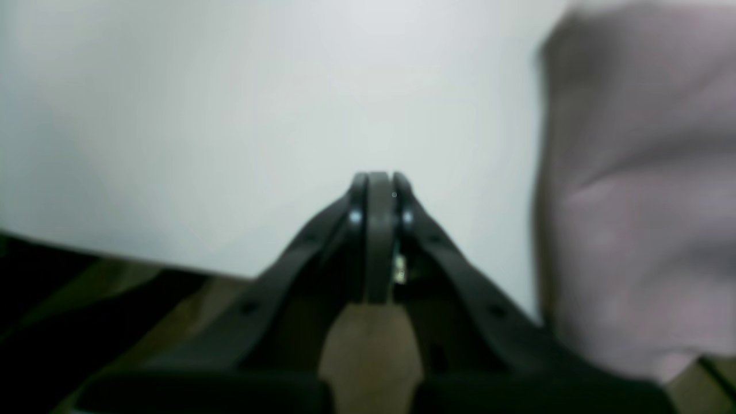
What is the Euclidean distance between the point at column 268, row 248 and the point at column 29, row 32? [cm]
Around 12.5 cm, point to point.

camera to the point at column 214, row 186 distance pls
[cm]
It's 13.8 cm away.

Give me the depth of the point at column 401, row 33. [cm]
Approximately 12.0 cm.

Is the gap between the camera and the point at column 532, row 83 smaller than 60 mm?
No

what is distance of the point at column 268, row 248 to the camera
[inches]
5.7 in.

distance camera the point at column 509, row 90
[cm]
It's 12.6 cm away.

